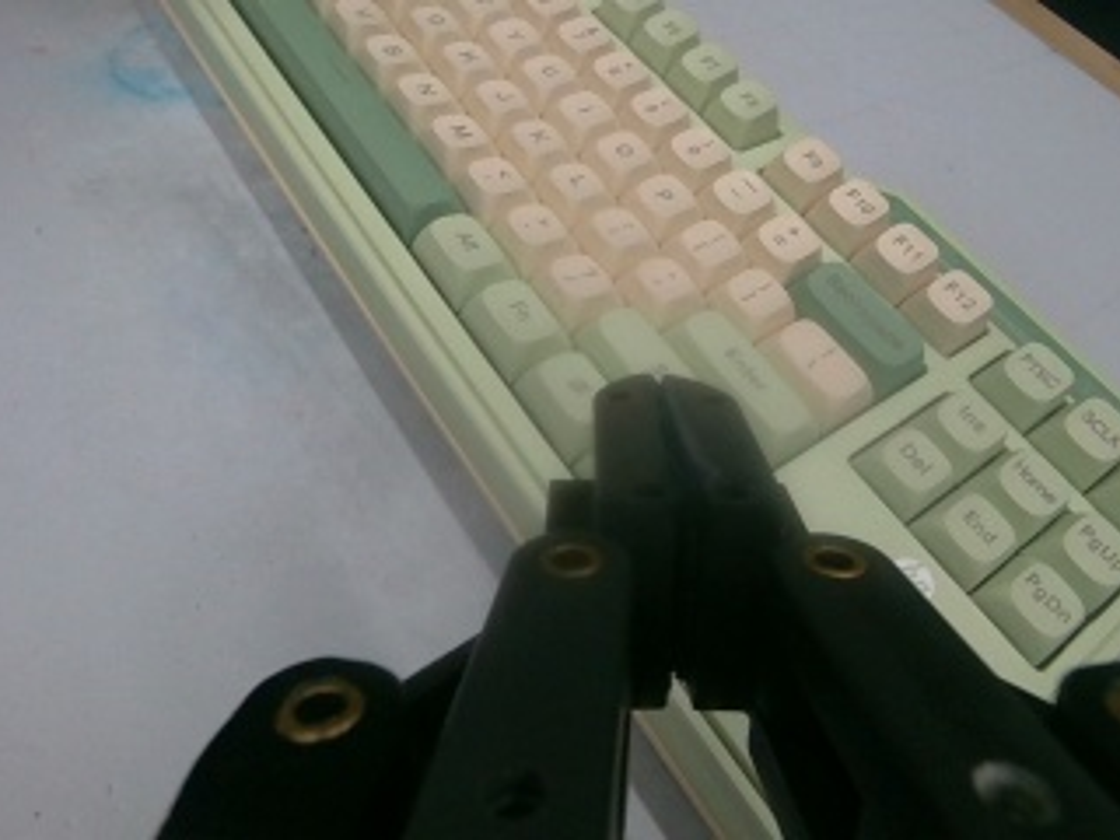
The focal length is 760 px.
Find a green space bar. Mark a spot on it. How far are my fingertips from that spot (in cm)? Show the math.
Where the fingertips would meet: at (657, 464), depth ≈ 11.2 cm
Green space bar: at (390, 162), depth ≈ 19.1 cm
Forward = object depth − fingertip depth = 19.1 − 11.2 = 7.9 cm
Right of the fingertips ≈ -6.1 cm
Down from the fingertips ≈ -7.1 cm
Straight-line distance = √(forward² + right² + down²) = √(7.9² + (-6.1)² + (-7.1)²) = 12.2 cm
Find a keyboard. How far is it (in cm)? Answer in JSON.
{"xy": [589, 225], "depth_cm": 19.2}
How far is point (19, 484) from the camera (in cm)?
15.5
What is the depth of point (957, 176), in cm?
30.1
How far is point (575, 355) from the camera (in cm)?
16.8
